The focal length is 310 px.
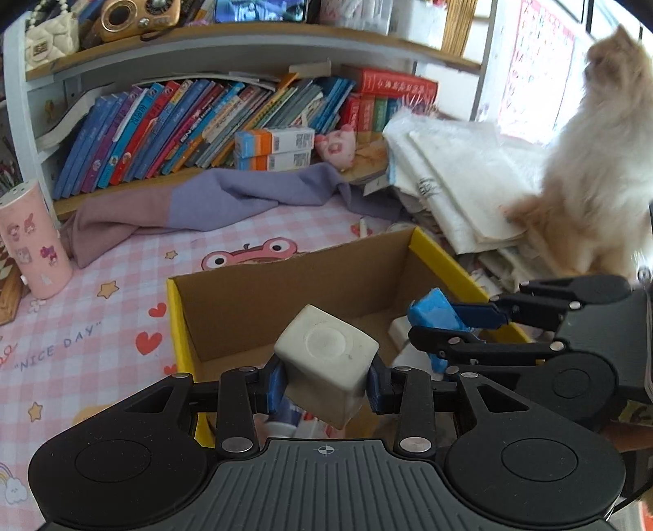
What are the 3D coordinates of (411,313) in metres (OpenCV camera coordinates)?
(0.056, 0.021, 0.201)

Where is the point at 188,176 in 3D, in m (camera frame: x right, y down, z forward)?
(-0.270, -0.205, 0.524)

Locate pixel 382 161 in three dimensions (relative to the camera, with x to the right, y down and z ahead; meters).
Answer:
(0.105, -0.235, 0.555)

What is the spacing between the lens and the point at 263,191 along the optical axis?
1.662 feet

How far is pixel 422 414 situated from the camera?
0.238 feet

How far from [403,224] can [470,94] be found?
1.450 ft

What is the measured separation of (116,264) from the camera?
14.88 inches

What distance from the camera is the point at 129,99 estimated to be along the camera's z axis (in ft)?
1.286

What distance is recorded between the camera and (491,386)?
0.083 metres

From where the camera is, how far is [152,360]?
0.915ft

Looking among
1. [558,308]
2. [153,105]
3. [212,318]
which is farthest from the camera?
[153,105]

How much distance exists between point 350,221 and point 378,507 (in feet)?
1.620

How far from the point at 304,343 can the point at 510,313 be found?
13.3 cm

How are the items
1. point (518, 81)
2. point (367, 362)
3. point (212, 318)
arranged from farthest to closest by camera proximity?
point (518, 81) → point (212, 318) → point (367, 362)

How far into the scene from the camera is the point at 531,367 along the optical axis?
10.8 centimetres

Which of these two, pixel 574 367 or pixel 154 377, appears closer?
pixel 574 367

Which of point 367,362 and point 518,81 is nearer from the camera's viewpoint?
point 367,362

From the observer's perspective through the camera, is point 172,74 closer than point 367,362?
No

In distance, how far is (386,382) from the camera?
102 mm

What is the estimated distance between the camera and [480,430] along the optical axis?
0.061 metres

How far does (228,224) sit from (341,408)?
0.416m

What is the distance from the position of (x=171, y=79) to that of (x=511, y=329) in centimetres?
62.1

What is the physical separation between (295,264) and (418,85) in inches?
24.35
